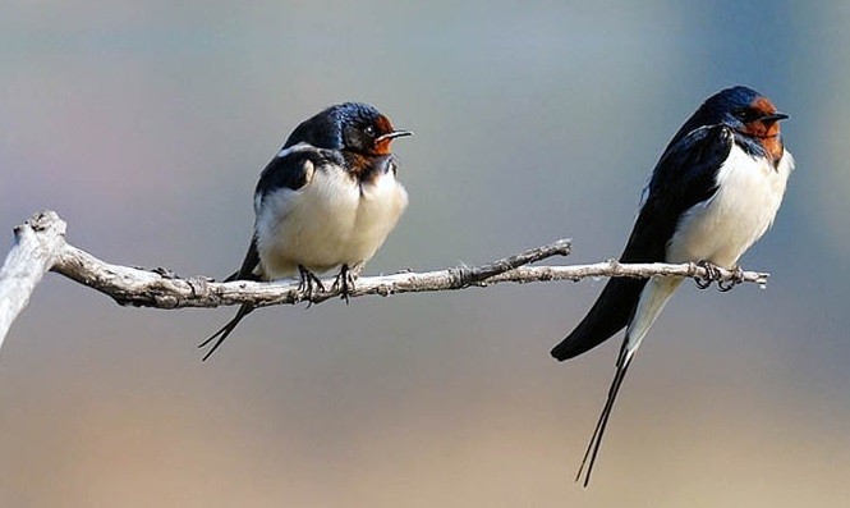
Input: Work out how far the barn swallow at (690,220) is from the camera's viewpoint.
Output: 88.1cm
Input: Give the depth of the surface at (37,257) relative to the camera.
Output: 57.7cm
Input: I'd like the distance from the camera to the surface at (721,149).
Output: 87.5cm
